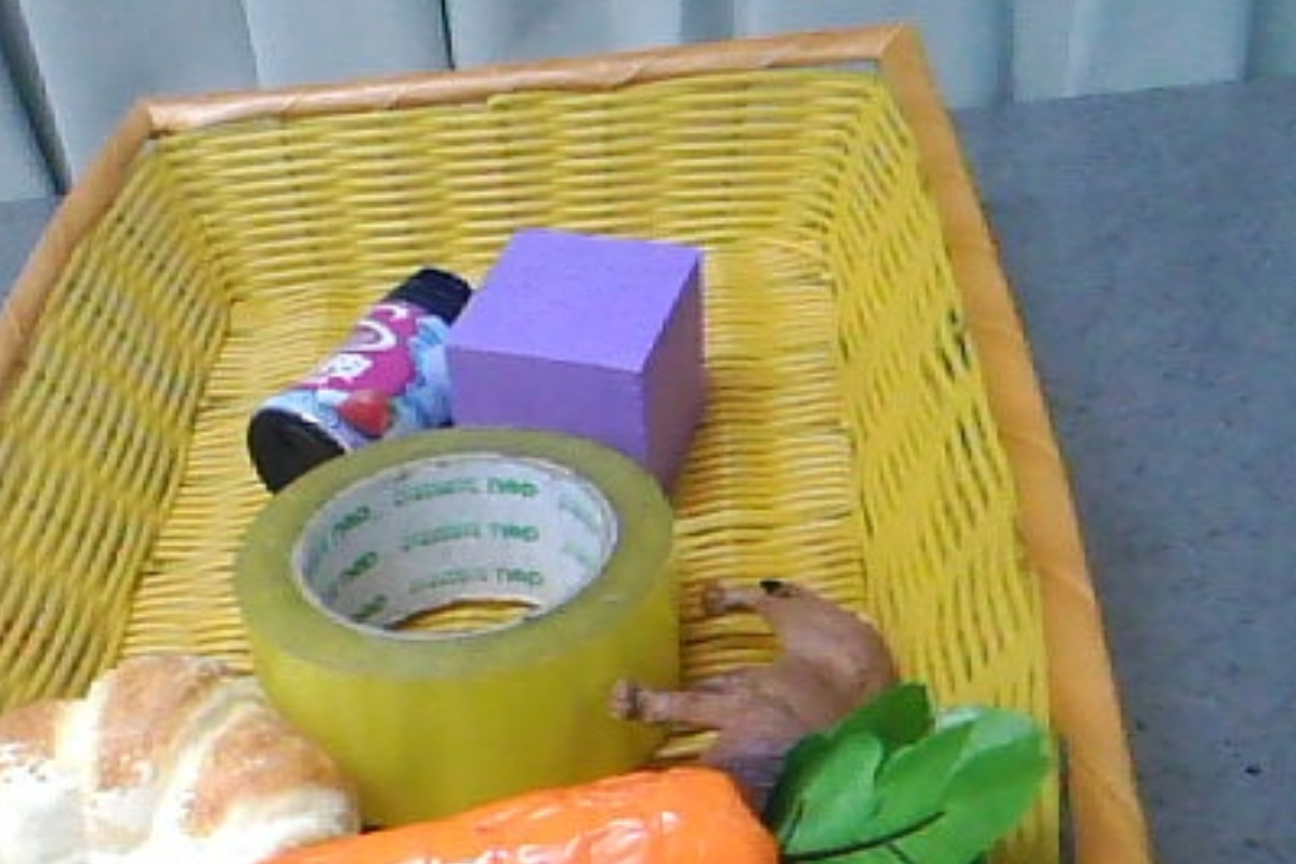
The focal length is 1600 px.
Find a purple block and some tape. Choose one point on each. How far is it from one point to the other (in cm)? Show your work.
Purple block: pixel (579, 339), depth ≈ 44.7 cm
Tape: pixel (420, 534), depth ≈ 44.2 cm
Difference in the image plane ≈ 7.1 cm
Depth difference = 44.7 − 44.2 = 0.5 cm
Total distance = √(difference in the image plane² + depth difference²) = √(7.1² + 0.5²) = 7.1 cm
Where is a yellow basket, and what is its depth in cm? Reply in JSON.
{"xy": [875, 462], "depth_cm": 45.5}
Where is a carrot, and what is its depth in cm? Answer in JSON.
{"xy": [651, 852], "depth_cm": 30.0}
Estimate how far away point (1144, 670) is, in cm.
41.0
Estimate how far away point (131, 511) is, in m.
0.500
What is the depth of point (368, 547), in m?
0.434
